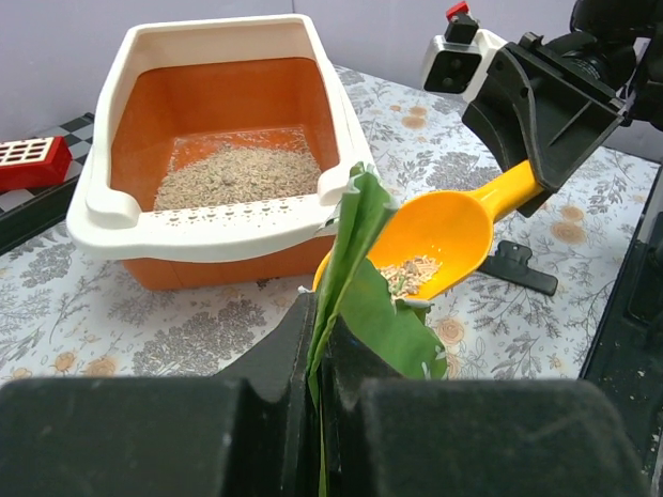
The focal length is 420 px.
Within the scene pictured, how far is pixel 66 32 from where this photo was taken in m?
0.59

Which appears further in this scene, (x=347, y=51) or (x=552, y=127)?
(x=347, y=51)

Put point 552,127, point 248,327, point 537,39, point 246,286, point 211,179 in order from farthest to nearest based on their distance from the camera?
point 211,179 > point 246,286 > point 248,327 > point 537,39 > point 552,127

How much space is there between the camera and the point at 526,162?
286mm

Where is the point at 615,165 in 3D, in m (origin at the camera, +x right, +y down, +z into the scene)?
(0.412, -0.121, 0.614)

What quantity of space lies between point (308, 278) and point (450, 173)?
0.906 ft

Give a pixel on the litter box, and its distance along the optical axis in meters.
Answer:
(201, 226), 0.354 meters

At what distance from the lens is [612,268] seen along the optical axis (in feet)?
1.55

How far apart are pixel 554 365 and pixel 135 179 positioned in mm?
489

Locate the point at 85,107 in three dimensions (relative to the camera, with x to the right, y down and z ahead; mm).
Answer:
(-390, -223, 650)

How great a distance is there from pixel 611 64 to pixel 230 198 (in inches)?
15.47

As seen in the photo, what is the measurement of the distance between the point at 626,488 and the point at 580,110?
1.070ft

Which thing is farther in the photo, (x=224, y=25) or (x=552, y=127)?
(x=224, y=25)

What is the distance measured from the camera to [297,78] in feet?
2.03

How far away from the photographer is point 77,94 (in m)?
0.63

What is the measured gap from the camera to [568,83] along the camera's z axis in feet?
0.98

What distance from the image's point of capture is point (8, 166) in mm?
488

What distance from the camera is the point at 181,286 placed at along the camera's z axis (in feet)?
1.41
